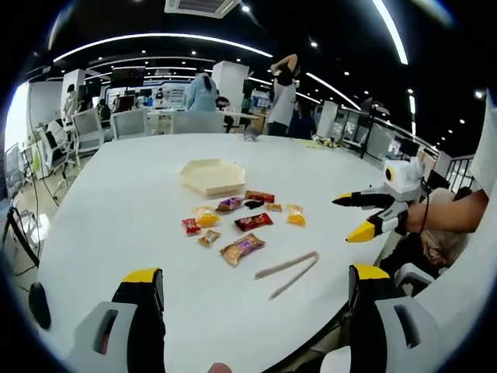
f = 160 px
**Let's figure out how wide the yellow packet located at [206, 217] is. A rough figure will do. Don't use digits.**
four centimetres

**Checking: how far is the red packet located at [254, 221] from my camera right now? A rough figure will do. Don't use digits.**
thirty-six centimetres

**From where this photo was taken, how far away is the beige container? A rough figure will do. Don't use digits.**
fifty-two centimetres

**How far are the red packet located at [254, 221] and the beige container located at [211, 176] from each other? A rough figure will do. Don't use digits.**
twenty-four centimetres

